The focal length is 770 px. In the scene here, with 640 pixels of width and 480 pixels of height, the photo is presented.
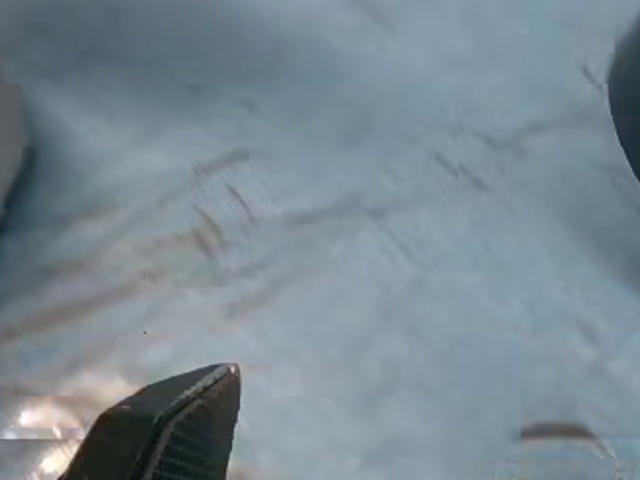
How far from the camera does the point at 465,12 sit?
0.720 ft

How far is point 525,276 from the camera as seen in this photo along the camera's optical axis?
162 millimetres

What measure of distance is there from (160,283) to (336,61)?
80 millimetres

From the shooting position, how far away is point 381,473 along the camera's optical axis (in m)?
0.14

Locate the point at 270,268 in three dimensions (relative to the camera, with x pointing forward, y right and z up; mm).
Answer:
(165, -10, -6)

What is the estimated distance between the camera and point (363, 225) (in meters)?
0.17

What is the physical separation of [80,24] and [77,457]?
0.17 metres

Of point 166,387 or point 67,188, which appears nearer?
point 166,387

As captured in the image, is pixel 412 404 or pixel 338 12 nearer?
pixel 412 404

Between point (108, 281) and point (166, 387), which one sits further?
point (108, 281)

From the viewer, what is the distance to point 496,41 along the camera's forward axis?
0.21m

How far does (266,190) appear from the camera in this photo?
0.585 ft

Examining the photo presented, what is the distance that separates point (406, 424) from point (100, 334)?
2.48 inches

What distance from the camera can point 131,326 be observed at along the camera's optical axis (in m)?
0.16

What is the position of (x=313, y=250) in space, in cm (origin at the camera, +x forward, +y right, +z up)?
(16.8, -0.1, -0.3)

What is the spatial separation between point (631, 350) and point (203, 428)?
0.317 feet

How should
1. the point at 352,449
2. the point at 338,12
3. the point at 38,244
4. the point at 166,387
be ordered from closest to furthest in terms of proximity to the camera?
the point at 166,387
the point at 352,449
the point at 38,244
the point at 338,12

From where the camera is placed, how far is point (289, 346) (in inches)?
6.01

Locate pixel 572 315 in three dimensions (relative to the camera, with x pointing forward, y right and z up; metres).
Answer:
(0.155, 0.052, -0.016)

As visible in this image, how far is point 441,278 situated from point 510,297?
1.5 cm

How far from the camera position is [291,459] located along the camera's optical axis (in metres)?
0.14

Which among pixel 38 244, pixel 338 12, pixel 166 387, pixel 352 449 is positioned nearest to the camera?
pixel 166 387

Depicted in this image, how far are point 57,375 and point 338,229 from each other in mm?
65
